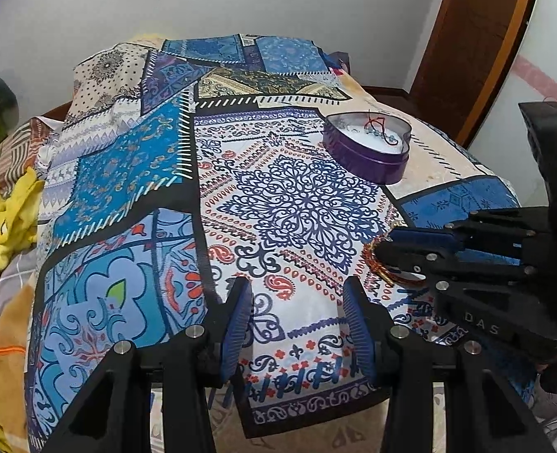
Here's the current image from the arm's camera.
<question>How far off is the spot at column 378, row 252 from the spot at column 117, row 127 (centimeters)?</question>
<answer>47.2 cm.</answer>
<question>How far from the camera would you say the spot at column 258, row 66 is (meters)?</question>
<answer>0.619 m.</answer>
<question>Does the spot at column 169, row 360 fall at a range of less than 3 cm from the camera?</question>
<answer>No.</answer>
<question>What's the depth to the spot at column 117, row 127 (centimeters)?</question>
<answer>37.6 cm.</answer>
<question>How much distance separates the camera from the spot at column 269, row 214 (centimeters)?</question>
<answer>20.3 cm.</answer>
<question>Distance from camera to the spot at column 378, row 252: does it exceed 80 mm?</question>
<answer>Yes.</answer>
